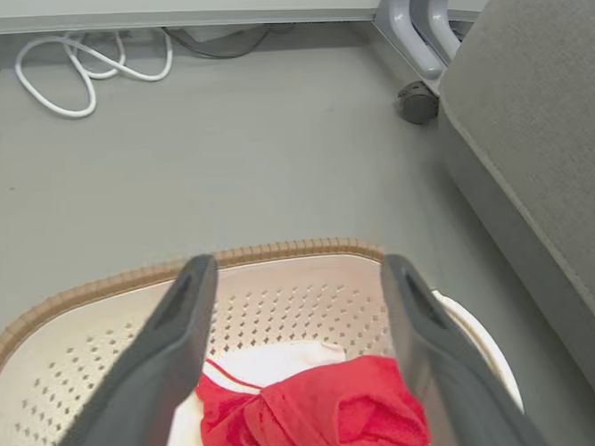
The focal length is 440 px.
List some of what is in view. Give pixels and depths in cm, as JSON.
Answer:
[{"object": "caster", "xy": [417, 103], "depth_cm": 64.0}]

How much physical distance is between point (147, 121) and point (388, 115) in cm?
34.5

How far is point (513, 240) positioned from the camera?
45.0cm

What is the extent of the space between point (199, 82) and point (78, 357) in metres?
0.438

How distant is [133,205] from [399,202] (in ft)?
1.054

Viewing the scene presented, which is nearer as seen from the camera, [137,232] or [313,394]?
[313,394]

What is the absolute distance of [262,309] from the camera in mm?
346

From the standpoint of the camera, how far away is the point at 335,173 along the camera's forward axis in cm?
57.0

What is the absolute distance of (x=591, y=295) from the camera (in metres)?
0.364

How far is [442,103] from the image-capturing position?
514 millimetres

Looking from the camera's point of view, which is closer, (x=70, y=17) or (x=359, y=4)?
(x=70, y=17)

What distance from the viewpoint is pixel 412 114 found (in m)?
0.657

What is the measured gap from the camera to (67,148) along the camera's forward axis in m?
0.507

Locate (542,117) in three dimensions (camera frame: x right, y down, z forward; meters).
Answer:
(0.221, -0.095, 0.385)

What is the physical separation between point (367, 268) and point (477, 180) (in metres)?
0.236

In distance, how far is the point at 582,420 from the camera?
42.7 cm

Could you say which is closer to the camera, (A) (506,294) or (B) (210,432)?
(B) (210,432)

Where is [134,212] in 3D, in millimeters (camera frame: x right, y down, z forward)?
(-175, -11, 475)
